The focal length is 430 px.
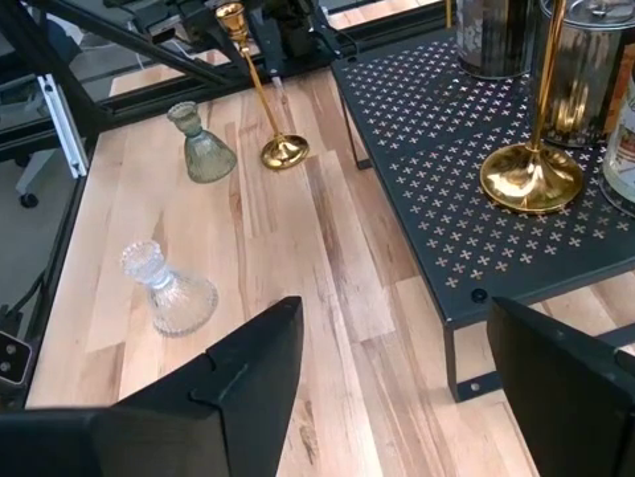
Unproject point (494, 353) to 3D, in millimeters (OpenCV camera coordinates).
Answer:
(42, 27, 97)

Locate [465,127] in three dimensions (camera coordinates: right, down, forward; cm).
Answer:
(11.9, -8.9, 33.5)

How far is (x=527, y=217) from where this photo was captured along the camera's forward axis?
26.4 cm

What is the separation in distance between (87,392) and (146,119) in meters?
0.47

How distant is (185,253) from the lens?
1.706ft

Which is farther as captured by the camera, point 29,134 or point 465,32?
point 29,134

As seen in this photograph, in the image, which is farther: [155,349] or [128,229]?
[128,229]

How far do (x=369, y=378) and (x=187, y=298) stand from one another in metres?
0.20

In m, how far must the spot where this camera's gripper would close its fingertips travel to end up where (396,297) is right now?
0.31

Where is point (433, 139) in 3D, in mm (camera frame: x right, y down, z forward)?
(93, -79, 335)

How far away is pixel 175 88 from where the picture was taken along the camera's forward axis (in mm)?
755

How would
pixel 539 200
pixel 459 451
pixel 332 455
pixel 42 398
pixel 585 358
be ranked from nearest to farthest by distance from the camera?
1. pixel 585 358
2. pixel 539 200
3. pixel 459 451
4. pixel 332 455
5. pixel 42 398

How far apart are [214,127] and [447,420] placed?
53.9cm

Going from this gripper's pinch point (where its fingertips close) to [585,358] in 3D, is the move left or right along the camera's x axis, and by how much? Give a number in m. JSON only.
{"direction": "right", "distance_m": 0.022}

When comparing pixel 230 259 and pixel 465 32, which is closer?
pixel 465 32

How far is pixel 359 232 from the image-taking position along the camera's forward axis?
47.3cm

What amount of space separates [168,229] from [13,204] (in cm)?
31.8

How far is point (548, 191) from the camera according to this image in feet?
0.86

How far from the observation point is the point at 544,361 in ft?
0.25

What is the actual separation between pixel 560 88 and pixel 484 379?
0.23m

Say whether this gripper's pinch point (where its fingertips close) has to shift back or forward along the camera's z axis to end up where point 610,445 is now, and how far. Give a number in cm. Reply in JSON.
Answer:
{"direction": "back", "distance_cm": 4.9}

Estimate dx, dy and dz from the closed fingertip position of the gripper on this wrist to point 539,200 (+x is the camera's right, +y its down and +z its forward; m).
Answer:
(0.120, -0.043, 0.155)

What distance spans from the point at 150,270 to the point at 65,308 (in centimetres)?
18.0

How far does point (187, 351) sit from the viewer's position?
0.43 metres

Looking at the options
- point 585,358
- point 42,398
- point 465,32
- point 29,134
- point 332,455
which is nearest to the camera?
point 585,358

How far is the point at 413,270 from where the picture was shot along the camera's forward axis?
16.64 inches

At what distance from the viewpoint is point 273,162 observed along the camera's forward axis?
583 millimetres
